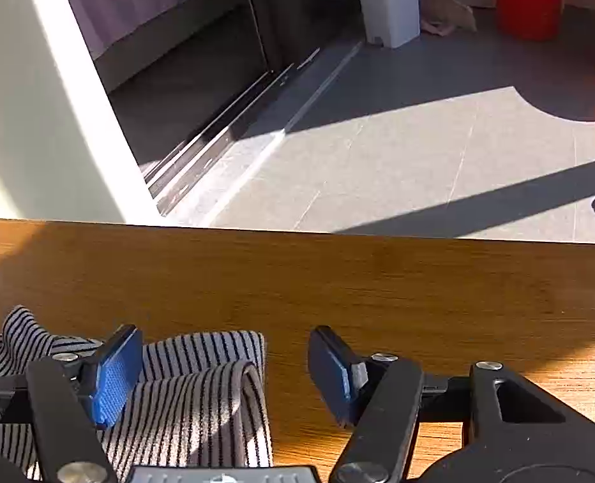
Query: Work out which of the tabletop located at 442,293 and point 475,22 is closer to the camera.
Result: tabletop located at 442,293
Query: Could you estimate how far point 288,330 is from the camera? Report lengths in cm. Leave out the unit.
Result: 23.1
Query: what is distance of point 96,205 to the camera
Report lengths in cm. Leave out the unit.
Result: 82.7
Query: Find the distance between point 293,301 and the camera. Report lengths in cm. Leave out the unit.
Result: 24.3
